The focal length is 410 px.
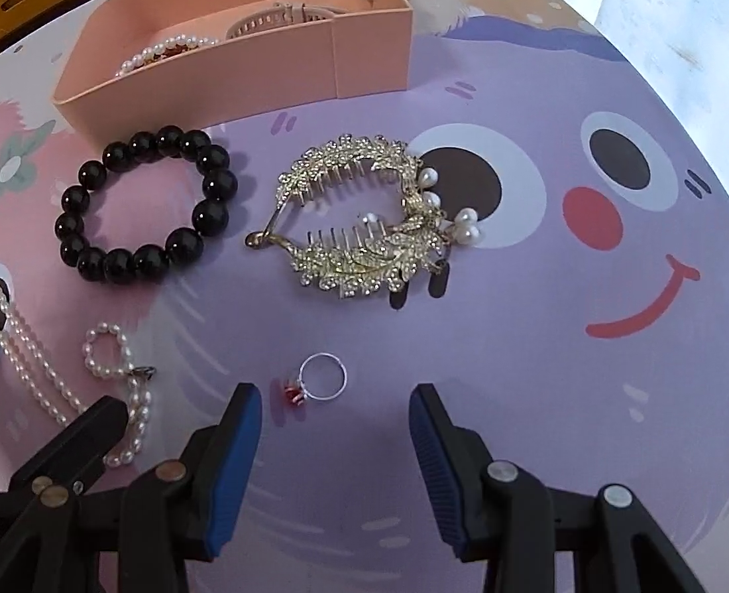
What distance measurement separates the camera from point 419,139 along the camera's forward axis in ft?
0.582

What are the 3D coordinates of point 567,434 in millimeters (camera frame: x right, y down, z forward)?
(76, 51, 132)

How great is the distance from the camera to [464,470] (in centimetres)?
7.5

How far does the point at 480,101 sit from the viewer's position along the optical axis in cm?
18.8

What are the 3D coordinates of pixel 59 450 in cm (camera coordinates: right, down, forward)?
(-8.9, 4.6, 8.8)

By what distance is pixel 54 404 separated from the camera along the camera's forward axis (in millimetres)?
132

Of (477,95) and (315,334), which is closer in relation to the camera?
(315,334)

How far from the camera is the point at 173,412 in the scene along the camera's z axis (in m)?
0.134

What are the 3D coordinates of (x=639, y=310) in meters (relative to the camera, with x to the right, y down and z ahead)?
(0.121, 0.007, 0.148)

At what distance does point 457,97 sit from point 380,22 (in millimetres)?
60

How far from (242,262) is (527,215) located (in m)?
0.121

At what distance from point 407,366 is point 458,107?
132 mm

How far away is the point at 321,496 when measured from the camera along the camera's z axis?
0.410 feet

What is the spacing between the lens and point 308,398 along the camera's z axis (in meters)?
0.137

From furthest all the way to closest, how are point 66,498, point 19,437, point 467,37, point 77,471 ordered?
1. point 467,37
2. point 19,437
3. point 77,471
4. point 66,498

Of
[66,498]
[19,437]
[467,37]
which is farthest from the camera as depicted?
[467,37]

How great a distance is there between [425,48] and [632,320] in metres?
0.183

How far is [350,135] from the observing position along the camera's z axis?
0.165 meters

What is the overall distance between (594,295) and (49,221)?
0.265m

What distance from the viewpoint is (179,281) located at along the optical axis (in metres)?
0.152

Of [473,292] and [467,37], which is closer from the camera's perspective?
[473,292]

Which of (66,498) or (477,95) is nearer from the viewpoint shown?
(66,498)

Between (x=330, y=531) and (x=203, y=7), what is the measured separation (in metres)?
0.314
